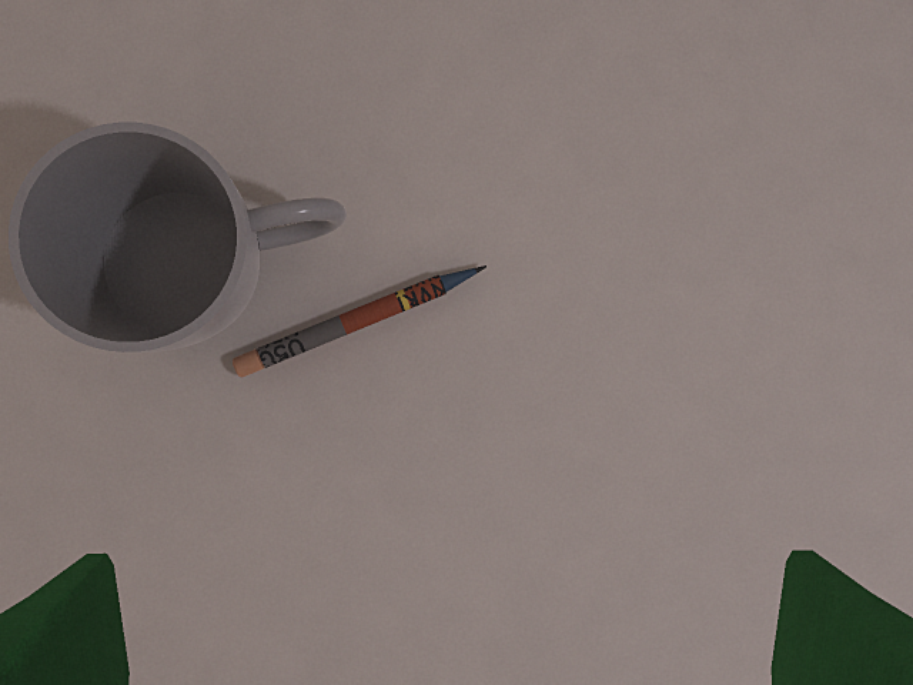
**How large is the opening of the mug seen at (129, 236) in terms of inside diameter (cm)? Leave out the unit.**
8.6

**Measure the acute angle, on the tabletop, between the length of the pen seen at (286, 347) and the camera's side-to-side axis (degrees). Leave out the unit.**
23

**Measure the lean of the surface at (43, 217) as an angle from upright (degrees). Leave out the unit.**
2

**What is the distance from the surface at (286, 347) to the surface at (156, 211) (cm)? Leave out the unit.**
9.5

